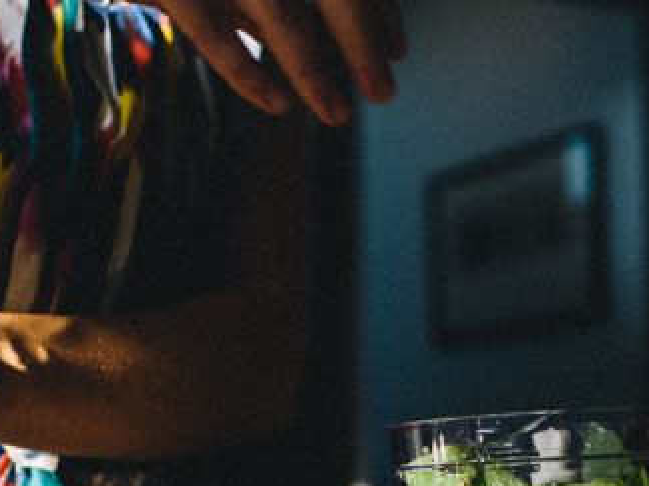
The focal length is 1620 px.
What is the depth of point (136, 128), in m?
1.048
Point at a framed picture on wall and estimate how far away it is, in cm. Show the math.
Pixel: (518, 240)
Opposite edges: (454, 343), (590, 124)
Size in pixels = sqrt((590 - 454)^2 + (343 - 124)^2) = 258 px
Real size ≈ 54.6 cm
Distance = focal length * real size / size in pixels = 1620 * 54.6 / 258 = 342.8 cm
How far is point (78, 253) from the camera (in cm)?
104.6
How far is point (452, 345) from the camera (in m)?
3.586
